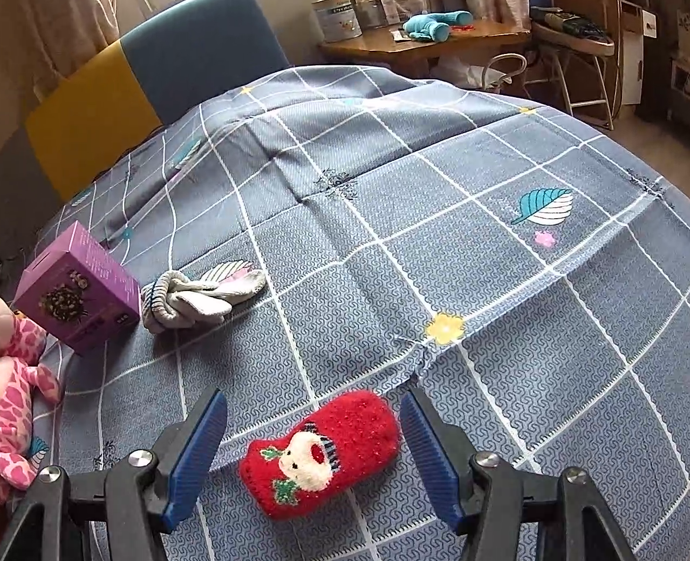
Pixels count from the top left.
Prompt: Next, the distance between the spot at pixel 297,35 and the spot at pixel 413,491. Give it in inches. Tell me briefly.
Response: Roughly 50.4 in in a straight line.

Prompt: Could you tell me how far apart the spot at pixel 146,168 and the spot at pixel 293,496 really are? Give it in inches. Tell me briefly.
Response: Approximately 26.0 in.

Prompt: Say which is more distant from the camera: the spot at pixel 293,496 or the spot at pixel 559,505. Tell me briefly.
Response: The spot at pixel 293,496, it's more distant.

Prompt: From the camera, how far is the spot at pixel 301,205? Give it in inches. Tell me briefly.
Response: Depth: 14.1 in.

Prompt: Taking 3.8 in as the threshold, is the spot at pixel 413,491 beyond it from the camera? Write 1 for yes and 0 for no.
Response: 1

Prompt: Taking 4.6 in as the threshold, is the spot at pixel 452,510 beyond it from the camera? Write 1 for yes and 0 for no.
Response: 0

